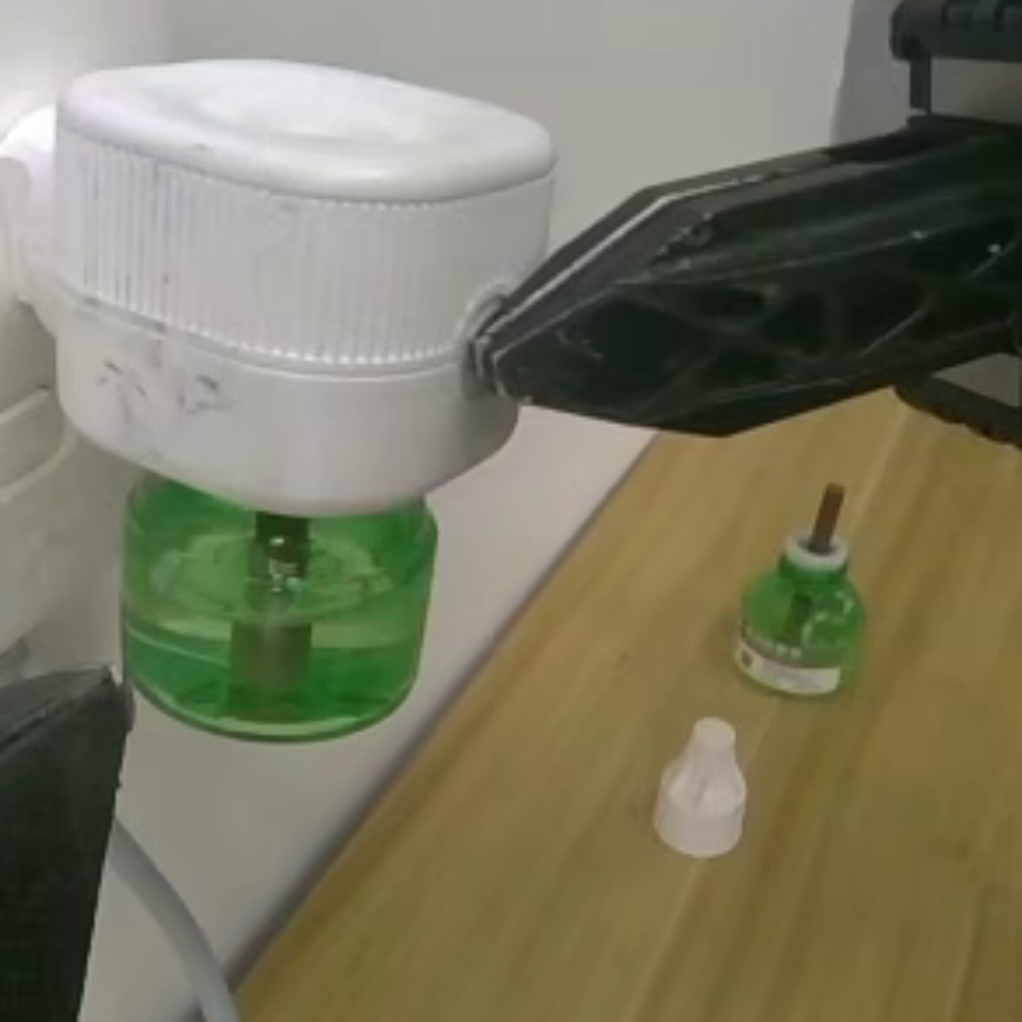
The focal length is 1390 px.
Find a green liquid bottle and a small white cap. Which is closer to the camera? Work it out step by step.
Green liquid bottle: pixel (271, 628), depth ~ 18.3 cm
Small white cap: pixel (698, 799), depth ~ 39.6 cm
Compare the depths: 18.3 < 39.6
Answer: green liquid bottle
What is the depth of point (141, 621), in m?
0.19
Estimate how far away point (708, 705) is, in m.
0.46
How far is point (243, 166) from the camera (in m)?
0.14
